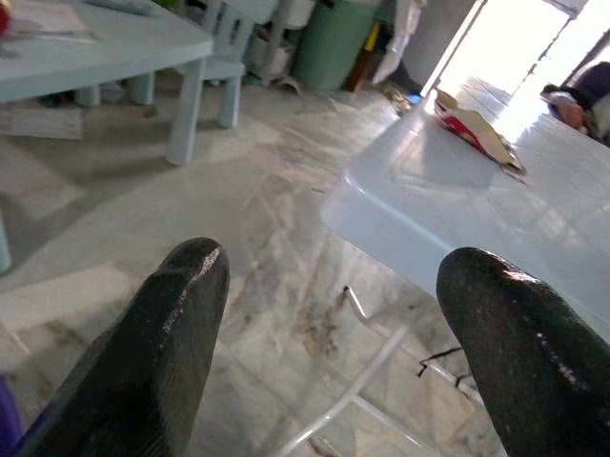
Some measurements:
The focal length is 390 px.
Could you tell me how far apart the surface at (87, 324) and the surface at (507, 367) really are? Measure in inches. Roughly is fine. ~38 in.
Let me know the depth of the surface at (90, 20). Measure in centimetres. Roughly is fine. ~89 cm.
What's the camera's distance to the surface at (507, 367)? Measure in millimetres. ~72 mm.
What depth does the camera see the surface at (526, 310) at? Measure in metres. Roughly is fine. ~0.07 m.
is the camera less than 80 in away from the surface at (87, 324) Yes.
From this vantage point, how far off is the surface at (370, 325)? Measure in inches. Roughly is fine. ~45 in.
